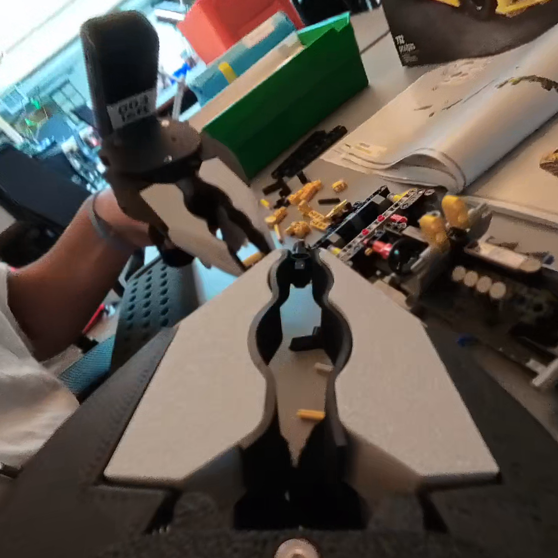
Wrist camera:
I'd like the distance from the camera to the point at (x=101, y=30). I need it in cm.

~24.8 cm

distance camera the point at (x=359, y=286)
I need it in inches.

~4.3 in

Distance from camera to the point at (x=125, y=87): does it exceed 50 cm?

no

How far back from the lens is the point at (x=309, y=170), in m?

~0.527 m

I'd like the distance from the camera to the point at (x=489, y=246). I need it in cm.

~18.8 cm

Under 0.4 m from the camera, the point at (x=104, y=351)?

no

